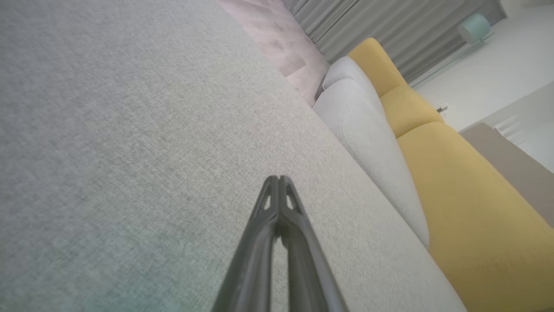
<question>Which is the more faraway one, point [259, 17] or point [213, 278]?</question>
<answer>point [259, 17]</answer>
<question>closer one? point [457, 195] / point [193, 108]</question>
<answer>point [193, 108]</answer>
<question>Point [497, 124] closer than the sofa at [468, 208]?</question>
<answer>no</answer>
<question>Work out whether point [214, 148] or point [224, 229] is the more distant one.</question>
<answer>point [214, 148]</answer>
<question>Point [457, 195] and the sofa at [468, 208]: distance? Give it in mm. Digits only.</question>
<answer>87</answer>
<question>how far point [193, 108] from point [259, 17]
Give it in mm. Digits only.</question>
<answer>2069</answer>
